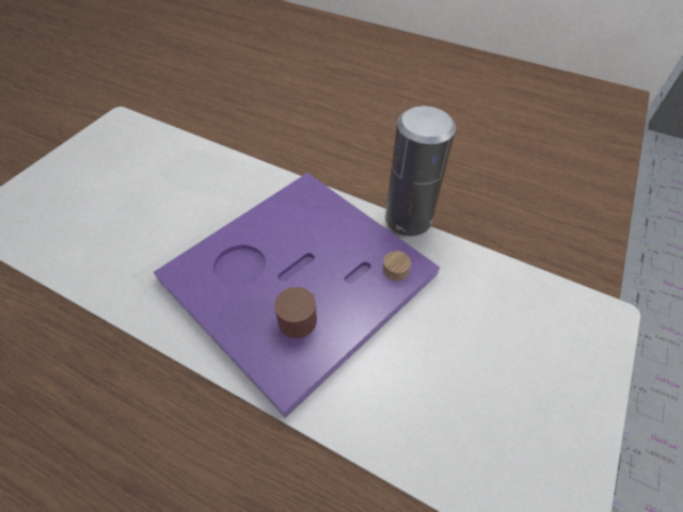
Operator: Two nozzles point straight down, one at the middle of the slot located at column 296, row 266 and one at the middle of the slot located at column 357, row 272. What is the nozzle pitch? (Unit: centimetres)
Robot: 6.2
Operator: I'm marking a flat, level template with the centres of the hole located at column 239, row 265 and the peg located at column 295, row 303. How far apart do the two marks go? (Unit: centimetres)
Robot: 8.9
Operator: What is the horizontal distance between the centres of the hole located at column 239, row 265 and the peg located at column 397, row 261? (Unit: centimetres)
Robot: 15.7
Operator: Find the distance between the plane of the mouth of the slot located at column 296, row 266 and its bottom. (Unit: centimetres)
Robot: 0.7
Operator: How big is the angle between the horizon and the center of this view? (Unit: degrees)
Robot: 52
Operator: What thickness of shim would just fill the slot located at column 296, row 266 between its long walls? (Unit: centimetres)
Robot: 1.2
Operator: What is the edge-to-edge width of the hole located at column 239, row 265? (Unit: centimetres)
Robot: 5.2
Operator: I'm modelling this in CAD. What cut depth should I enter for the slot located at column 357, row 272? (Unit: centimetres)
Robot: 0.7
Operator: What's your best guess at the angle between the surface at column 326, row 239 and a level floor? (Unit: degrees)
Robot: 0
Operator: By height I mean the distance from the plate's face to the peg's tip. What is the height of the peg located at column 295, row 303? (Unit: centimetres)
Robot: 3.0
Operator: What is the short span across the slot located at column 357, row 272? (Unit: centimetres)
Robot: 1.1
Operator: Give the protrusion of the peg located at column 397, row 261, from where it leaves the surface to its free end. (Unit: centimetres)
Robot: 1.4
